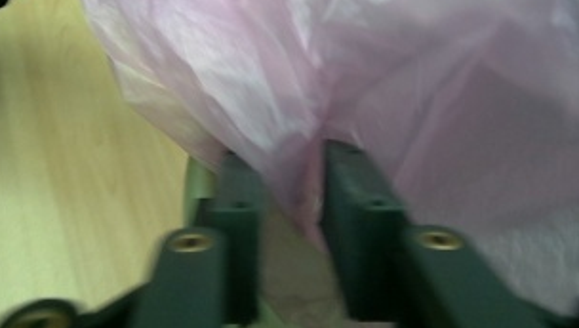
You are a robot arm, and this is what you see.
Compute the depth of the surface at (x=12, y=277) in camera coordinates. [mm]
270
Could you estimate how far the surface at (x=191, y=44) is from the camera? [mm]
98
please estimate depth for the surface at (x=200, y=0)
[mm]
105
